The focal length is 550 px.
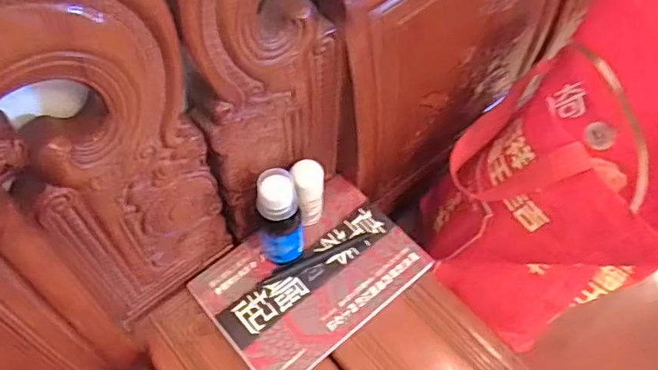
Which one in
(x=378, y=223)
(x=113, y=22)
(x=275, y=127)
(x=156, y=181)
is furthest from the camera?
(x=378, y=223)

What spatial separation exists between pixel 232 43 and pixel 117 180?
14.0 cm

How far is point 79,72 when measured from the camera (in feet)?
1.122

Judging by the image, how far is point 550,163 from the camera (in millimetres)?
594

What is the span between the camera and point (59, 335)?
470mm

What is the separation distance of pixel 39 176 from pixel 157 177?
9.8 cm

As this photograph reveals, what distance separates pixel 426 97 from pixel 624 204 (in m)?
0.238

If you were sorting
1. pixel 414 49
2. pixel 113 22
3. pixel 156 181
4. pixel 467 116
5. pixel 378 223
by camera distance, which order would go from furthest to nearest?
pixel 467 116
pixel 378 223
pixel 414 49
pixel 156 181
pixel 113 22

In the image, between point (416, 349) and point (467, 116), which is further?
point (467, 116)

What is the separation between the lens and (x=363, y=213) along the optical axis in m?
0.661

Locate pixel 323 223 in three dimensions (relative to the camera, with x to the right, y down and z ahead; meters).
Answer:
(-0.008, 0.046, 0.648)

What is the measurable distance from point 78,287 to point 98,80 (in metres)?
0.206

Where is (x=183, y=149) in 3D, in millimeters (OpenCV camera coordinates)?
(-123, -30, 458)

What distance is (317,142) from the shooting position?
0.607 m

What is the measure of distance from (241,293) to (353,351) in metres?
0.136

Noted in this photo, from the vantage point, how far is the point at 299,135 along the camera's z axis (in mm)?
571

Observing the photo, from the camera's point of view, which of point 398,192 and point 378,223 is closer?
point 378,223

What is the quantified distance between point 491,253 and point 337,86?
1.009 feet

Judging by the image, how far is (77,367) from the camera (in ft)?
1.682

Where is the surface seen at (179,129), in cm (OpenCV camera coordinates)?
(-12.2, -4.5, 44.1)

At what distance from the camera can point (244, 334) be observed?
0.574m

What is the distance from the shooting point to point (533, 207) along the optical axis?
62.6cm

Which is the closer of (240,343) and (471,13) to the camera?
(240,343)
